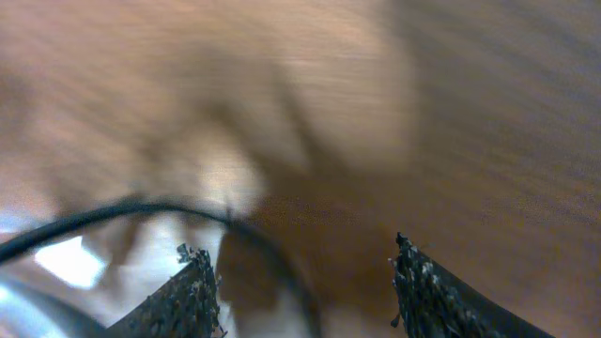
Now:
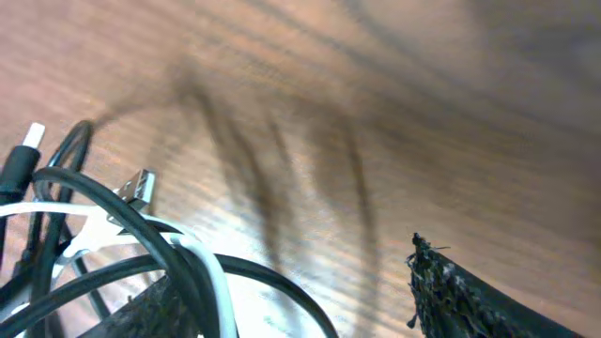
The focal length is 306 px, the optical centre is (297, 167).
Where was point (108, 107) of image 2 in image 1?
[197, 105]
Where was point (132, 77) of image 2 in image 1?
[246, 61]
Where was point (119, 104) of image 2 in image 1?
[218, 103]
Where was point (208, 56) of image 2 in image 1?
[381, 46]
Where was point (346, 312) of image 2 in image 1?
out of view
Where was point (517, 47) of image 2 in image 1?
out of view
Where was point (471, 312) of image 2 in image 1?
on the gripper
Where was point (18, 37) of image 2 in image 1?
out of view
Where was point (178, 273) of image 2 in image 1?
on the gripper
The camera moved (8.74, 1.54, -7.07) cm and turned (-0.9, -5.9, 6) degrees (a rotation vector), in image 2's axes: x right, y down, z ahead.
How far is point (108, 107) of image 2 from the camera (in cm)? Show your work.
Same point in image 1: (197, 105)
Lens distortion: small
With the camera's turn undone = (197, 105) rotated by (0.9, 5.9, -6) degrees = (225, 111)
Shift in x = 225 − 108 = 117 px
Pixels from centre = 225 − 297 = -72 px
Depth = (focal length × move right − pixels from centre × move ahead) ÷ shift = (306 × 8.74 − (-72) × (-7.07)) ÷ 117 = (2674.44 − 509.04) ÷ 117 = 2165.4 ÷ 117 = 18.5 cm
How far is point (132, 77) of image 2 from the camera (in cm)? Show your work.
Same point in image 1: (246, 61)
Lens distortion: small
With the camera's turn undone = (246, 61) rotated by (0.9, 5.9, -6) degrees = (267, 61)
Shift in x = 267 − 132 = 135 px
Pixels from centre = 267 − 297 = -30 px
Depth = (focal length × move right − pixels from centre × move ahead) ÷ shift = (306 × 8.74 − (-30) × (-7.07)) ÷ 135 = (2674.44 − 212.1) ÷ 135 = 2462.34 ÷ 135 = 18.2 cm
